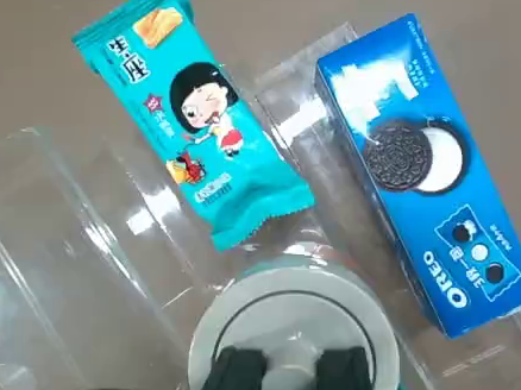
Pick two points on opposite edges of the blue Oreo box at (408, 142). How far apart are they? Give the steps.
Physical span ~ 17.4 cm
Endpoints: (360, 38), (491, 319)
Apparent span = sqrt((491 - 360)**2 + (319 - 38)**2) = 310 px
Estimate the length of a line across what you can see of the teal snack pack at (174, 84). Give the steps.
Physical span ~ 11.8 cm
Endpoints: (122, 6), (264, 220)
Apparent span = sqrt((264 - 122)**2 + (220 - 6)**2) = 257 px
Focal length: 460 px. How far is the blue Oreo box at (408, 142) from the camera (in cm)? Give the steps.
Depth = focal length * physical span / apparent span = 460 * 17.4 / 310 = 25.8 cm
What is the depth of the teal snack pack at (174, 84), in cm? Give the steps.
Depth = focal length * physical span / apparent span = 460 * 11.8 / 257 = 21.1 cm
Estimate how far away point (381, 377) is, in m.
0.171
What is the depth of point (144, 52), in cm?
20.7
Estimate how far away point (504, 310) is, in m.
0.262
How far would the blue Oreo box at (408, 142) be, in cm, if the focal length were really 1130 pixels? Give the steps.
Depth = focal length * physical span / apparent span = 1130 * 17.4 / 310 = 63.4 cm
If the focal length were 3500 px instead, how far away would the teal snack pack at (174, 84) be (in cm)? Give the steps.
Depth = focal length * physical span / apparent span = 3500 * 11.8 / 257 = 160.7 cm
